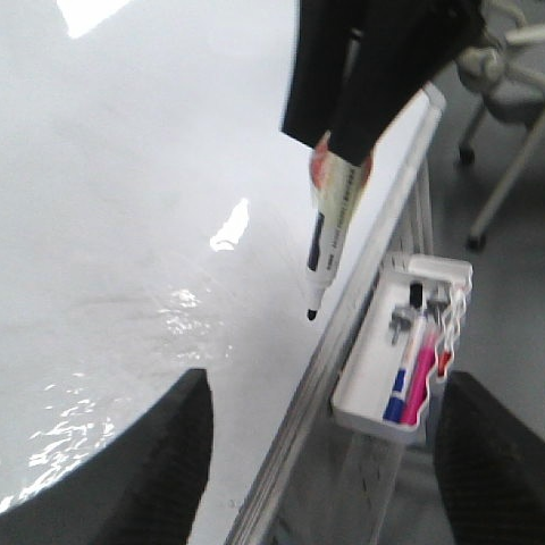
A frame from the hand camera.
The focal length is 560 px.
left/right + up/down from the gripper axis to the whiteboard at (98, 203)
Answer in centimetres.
left by 13.3 centimetres; down by 2.1 centimetres
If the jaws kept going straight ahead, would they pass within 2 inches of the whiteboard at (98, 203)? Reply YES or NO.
NO
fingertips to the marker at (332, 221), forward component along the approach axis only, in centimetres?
12.6 centimetres
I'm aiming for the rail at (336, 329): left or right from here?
right
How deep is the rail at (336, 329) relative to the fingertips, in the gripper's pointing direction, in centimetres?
26.2 centimetres
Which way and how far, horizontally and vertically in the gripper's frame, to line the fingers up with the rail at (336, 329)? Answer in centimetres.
right by 1.2 centimetres; down by 12.5 centimetres
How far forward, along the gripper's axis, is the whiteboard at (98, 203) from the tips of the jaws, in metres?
0.231 metres
